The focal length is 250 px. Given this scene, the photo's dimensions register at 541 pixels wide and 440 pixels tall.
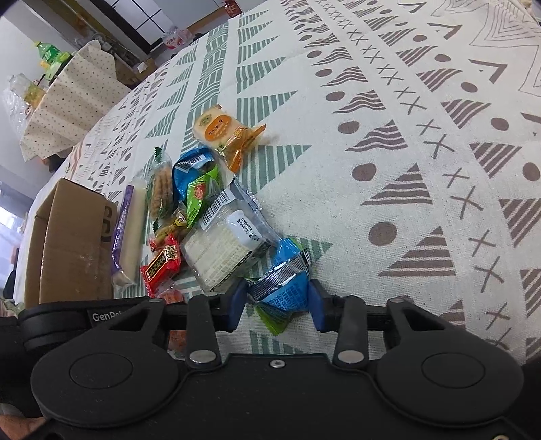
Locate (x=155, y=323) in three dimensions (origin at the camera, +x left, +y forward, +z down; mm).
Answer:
(39, 70, 33)

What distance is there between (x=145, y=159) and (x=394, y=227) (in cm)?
33.0

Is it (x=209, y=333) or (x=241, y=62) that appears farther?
(x=241, y=62)

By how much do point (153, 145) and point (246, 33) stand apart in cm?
26.4

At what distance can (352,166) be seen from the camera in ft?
0.556

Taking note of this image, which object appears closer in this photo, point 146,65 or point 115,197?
point 115,197

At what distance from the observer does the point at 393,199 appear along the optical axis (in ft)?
0.482

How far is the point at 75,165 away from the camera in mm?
589

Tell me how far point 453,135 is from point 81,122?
109.4cm

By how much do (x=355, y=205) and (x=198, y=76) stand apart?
0.371 metres

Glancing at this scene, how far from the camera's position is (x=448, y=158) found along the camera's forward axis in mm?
137

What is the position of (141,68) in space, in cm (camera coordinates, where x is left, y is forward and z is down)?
(115.1, 162.0, -130.4)

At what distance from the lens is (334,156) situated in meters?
0.179

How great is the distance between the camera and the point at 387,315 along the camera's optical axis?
8.2 cm

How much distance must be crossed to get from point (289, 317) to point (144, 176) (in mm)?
269

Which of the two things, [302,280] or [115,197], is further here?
[115,197]

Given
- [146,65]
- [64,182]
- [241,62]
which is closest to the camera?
[64,182]

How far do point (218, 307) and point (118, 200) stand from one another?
0.310 meters

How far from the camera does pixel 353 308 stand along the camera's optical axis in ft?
0.280

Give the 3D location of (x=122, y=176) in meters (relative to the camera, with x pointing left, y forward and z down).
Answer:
(0.245, 0.340, -0.073)

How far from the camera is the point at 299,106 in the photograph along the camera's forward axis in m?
0.219

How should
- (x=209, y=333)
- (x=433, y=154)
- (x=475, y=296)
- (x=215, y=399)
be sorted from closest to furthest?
1. (x=215, y=399)
2. (x=209, y=333)
3. (x=475, y=296)
4. (x=433, y=154)

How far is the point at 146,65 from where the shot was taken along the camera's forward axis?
5.249ft
